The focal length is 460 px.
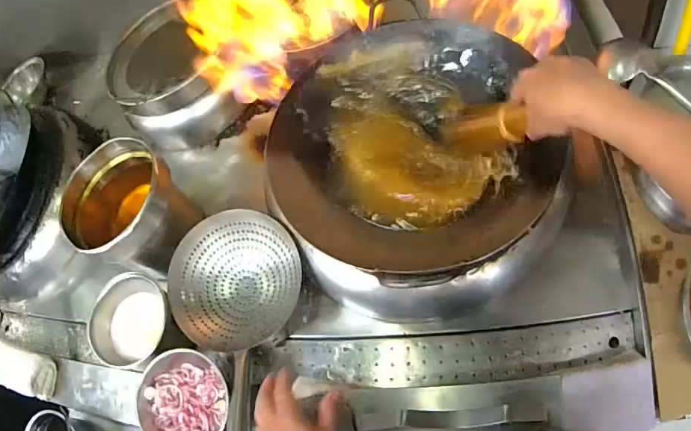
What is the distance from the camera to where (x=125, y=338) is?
735 mm

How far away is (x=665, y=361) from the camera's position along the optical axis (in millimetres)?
531

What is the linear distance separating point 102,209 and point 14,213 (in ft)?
0.963

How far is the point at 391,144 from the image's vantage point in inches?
28.89

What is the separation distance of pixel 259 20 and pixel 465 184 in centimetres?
43.7

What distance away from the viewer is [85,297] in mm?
929

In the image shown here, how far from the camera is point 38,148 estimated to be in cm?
90.4

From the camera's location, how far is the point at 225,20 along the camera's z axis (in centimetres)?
74.6

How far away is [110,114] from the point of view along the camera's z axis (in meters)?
1.171

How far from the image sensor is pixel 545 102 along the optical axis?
0.418 m

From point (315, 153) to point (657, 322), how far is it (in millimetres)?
606

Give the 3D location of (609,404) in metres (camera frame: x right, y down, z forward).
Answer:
(0.361, 0.264, 0.514)

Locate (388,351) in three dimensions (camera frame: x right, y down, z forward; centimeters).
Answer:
(6.9, 21.4, 70.3)

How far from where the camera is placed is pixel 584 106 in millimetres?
368

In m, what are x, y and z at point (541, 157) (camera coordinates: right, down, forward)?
(0.276, -0.076, 0.604)
